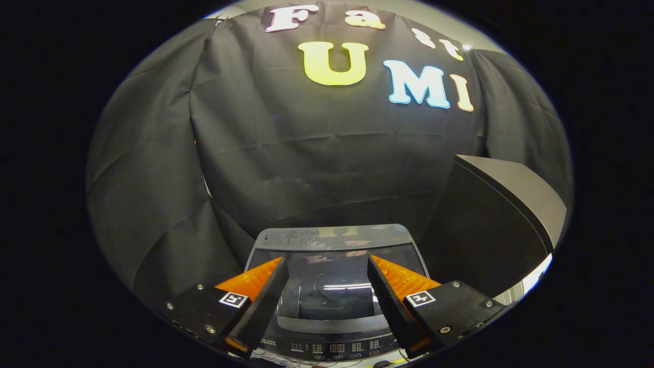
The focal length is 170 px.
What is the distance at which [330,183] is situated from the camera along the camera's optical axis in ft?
2.123

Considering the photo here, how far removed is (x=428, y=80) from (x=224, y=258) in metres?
1.255

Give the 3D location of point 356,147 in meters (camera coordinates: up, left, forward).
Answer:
(0.186, -0.093, 0.602)

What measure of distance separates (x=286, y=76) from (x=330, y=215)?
0.656m

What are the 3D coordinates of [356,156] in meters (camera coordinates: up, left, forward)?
(0.148, -0.097, 0.617)

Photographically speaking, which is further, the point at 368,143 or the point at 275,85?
the point at 368,143

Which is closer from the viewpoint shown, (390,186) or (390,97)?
(390,97)

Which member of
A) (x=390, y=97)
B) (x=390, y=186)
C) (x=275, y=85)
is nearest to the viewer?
(x=275, y=85)

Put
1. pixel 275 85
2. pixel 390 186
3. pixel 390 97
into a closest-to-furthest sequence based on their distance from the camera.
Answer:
pixel 275 85 < pixel 390 97 < pixel 390 186

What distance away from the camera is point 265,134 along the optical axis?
1.684 ft

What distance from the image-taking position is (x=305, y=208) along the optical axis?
675mm

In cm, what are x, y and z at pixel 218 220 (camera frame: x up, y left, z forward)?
(-13.8, 45.9, 56.0)

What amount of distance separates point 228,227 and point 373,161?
2.168 feet

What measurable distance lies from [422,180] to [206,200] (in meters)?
0.906

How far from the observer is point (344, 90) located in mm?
502

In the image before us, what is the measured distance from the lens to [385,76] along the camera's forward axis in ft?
1.586

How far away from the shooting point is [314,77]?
1.510 ft

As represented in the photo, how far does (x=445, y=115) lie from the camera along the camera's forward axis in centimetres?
55.7

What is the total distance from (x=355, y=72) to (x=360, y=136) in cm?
29.9

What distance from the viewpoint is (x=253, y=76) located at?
15.55 inches

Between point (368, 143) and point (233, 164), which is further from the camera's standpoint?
point (368, 143)

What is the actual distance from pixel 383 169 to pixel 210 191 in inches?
27.79

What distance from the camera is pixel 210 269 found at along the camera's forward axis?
0.465 meters
